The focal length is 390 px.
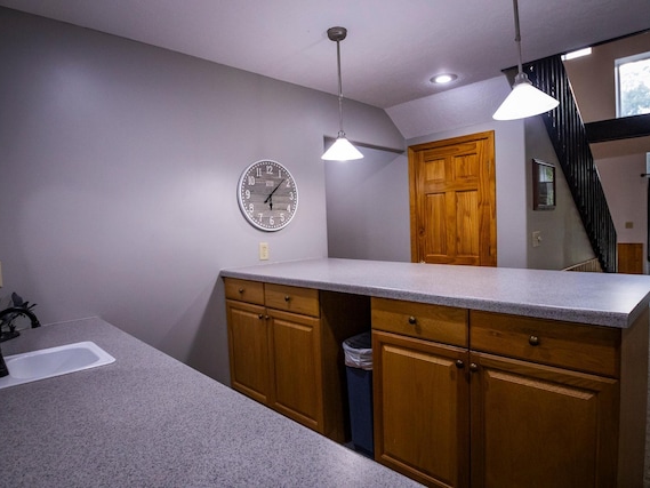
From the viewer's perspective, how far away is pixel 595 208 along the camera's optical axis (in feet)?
15.6

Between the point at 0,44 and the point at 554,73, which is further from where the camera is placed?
the point at 554,73

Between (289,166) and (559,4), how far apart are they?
1886 mm

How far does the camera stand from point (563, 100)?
12.3 feet

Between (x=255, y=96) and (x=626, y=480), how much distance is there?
280 cm

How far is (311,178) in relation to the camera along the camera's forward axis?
312cm

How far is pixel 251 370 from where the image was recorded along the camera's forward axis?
2512mm

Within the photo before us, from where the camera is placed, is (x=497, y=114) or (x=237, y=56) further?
(x=237, y=56)

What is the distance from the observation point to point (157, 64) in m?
2.35

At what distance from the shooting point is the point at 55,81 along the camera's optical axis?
2.00 m

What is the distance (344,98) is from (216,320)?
2077mm

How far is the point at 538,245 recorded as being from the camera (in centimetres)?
331

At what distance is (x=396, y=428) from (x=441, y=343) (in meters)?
0.47

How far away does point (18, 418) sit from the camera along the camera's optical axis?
946 mm

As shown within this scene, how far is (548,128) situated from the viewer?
3.54 m

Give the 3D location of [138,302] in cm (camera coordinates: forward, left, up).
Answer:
(227, 106, -33)

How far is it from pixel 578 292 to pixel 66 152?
241 centimetres

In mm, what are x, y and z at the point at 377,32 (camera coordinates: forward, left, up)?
(2178, -295, 1177)

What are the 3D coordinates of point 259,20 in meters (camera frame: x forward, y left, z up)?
(2.03, 0.33, 1.15)

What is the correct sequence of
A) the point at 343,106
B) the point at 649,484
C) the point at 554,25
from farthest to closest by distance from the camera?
1. the point at 343,106
2. the point at 554,25
3. the point at 649,484

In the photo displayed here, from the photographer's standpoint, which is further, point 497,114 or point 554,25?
point 554,25

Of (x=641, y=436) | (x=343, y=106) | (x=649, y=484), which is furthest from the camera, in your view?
(x=343, y=106)

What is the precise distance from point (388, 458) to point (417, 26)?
7.18ft
